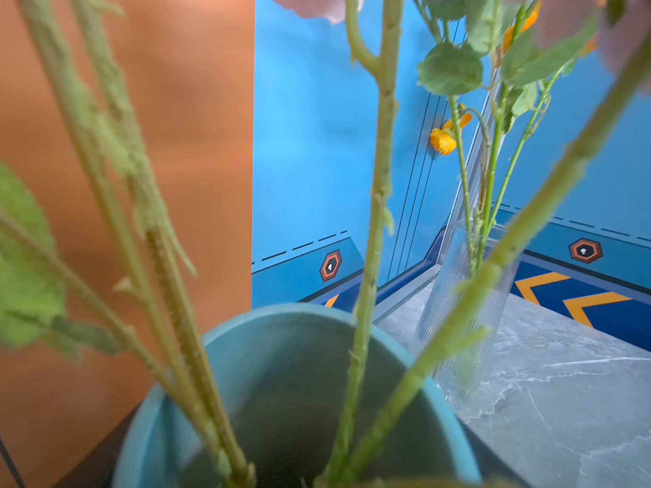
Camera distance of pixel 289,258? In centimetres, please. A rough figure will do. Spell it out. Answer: thirty-two centimetres
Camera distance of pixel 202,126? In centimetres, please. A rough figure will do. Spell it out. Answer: nineteen centimetres
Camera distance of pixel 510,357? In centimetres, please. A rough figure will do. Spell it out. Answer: forty-five centimetres
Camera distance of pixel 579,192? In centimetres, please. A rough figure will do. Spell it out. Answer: fifty-nine centimetres
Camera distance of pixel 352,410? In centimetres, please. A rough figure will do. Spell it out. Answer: eight centimetres
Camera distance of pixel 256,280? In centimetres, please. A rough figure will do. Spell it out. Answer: twenty-nine centimetres
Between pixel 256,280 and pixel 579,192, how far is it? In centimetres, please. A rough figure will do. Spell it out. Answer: sixty-four centimetres
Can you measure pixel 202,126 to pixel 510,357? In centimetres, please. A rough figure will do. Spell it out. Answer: fifty-one centimetres
